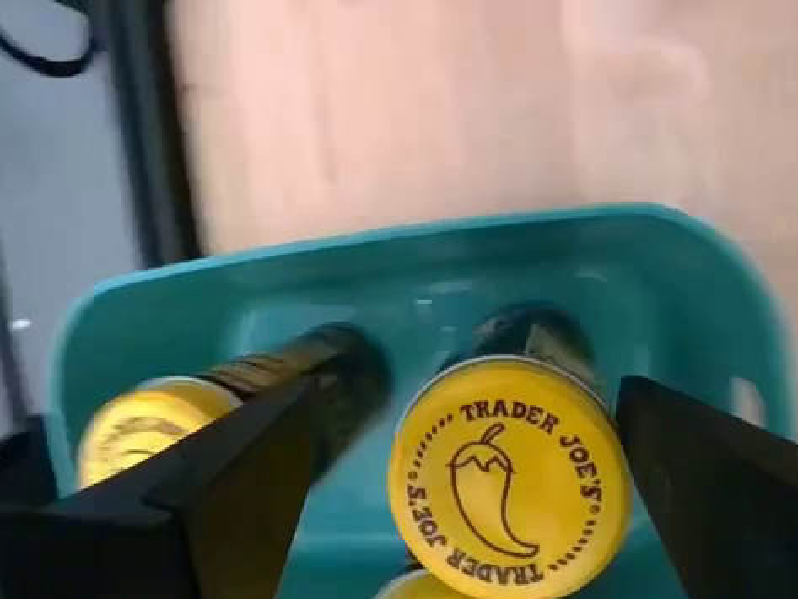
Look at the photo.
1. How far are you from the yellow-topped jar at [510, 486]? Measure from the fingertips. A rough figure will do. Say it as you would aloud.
Two centimetres.
